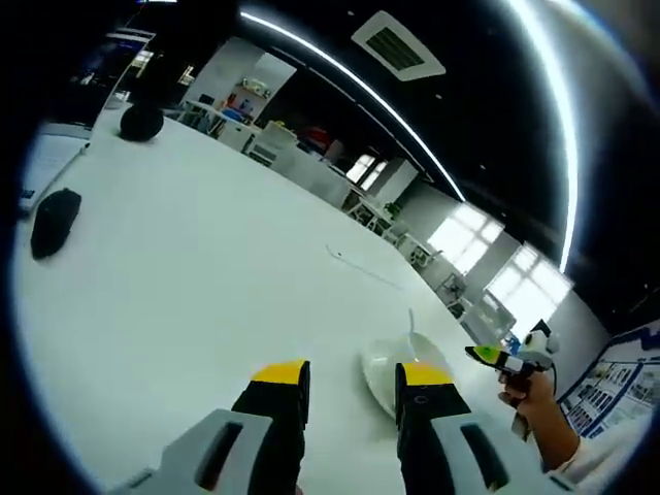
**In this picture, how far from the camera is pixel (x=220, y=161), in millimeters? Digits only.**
516

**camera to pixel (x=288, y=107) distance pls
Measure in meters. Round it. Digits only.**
3.97

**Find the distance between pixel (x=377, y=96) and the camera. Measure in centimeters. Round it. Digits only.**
288

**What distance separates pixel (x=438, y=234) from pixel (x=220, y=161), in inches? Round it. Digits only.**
228

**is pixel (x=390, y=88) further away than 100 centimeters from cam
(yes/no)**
Yes.

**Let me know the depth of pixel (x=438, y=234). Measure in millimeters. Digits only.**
5522

